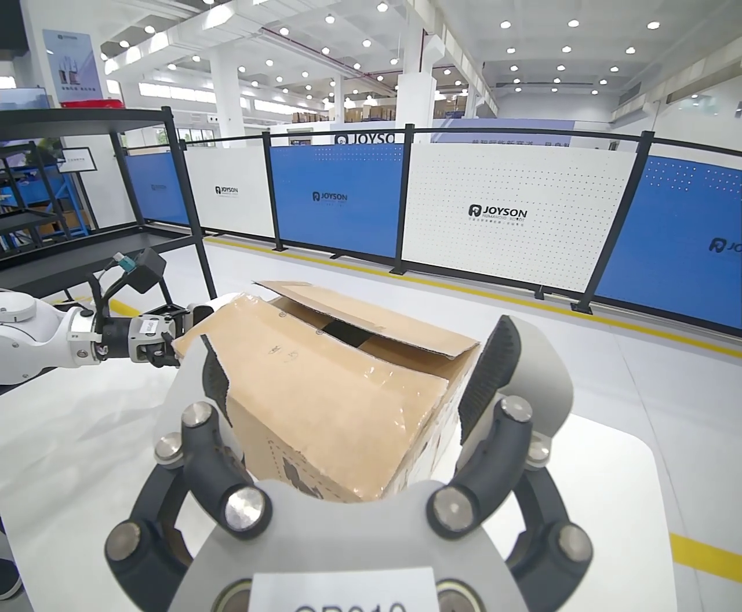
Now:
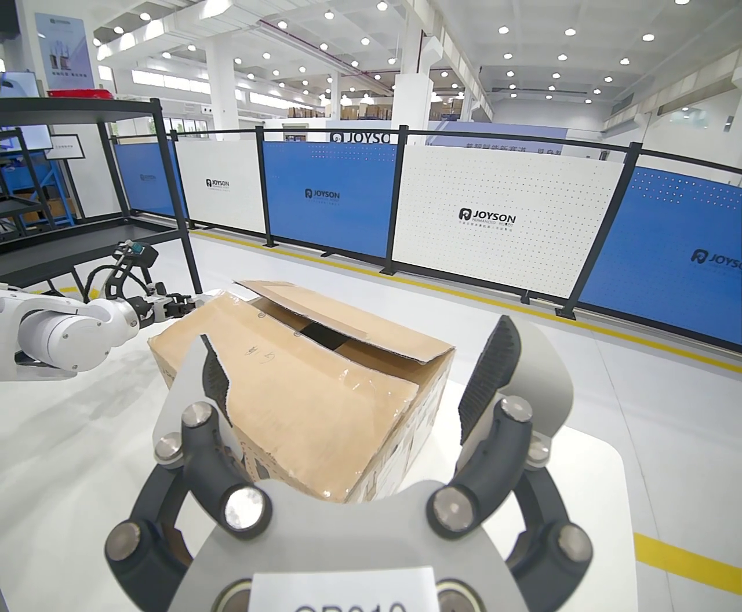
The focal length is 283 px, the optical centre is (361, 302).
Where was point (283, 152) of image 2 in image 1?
[289, 157]
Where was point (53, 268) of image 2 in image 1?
[69, 277]
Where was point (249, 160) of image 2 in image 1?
[256, 165]
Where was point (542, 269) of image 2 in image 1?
[555, 264]
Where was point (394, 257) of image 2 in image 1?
[404, 257]
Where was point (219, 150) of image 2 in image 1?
[227, 157]
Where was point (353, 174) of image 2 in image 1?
[360, 175]
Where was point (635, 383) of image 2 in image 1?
[656, 377]
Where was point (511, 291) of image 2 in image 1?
[524, 286]
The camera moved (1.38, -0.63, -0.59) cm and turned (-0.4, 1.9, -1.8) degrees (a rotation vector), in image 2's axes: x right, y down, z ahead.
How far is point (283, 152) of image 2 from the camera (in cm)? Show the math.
Match in image 1: (289, 157)
Lens distortion: small
Without the rotation = (289, 157) rotated by (0.4, -1.9, 1.8) degrees = (283, 151)
Parallax in y = 151 - 152 = -1 px, too small to triangulate
Depth by eye ≈ 265.3 cm
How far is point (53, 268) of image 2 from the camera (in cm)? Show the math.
Match in image 1: (69, 277)
Lens distortion: too large to triangulate
Depth by eye ≈ 56.7 cm
